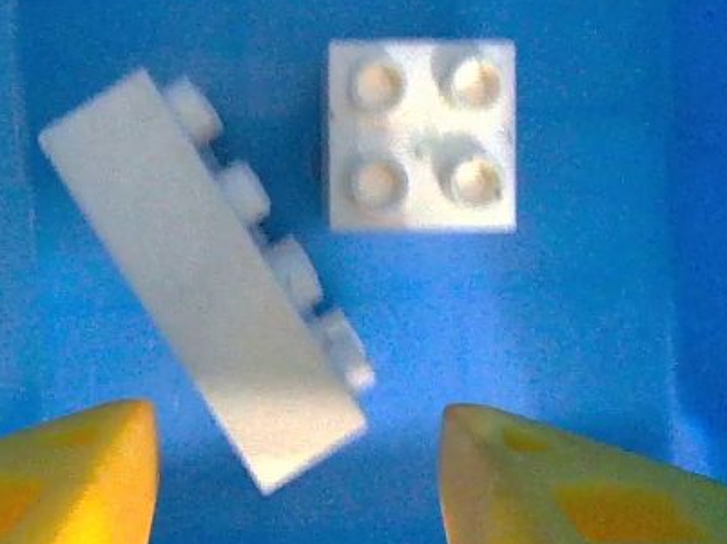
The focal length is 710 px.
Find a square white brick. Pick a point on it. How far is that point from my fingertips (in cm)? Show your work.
Where the fingertips would meet: at (295, 441), depth ≈ 9.3 cm
Square white brick: at (419, 135), depth ≈ 11.4 cm
Ahead = object depth − fingertip depth = 11.4 − 9.3 = 2.1 cm
Right of the fingertips ≈ 2.0 cm
Down from the fingertips ≈ -4.2 cm
Distance = √(ahead² + right² + down²) = √(2.1² + 2.0² + (-4.2)²) = 5.1 cm
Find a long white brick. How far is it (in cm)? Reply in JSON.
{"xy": [205, 283], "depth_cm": 10.4}
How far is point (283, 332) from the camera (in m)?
0.105
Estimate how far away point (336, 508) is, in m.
0.138
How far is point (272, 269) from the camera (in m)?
0.105
